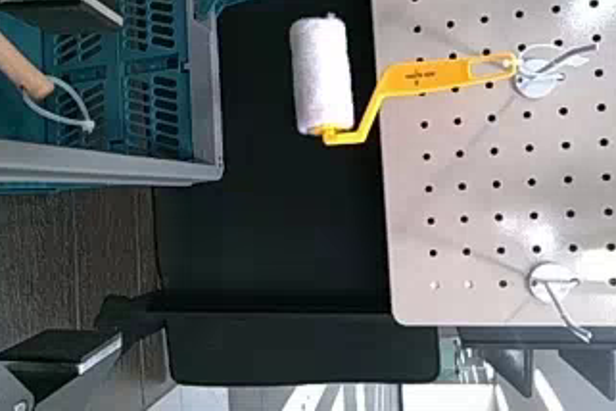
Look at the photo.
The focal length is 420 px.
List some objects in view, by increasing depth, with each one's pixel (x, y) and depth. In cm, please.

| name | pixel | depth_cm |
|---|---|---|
| yellow paint roller | [319, 47] | 29.2 |
| white pegboard hook | [534, 79] | 34.8 |
| white pegboard hook | [549, 283] | 34.9 |

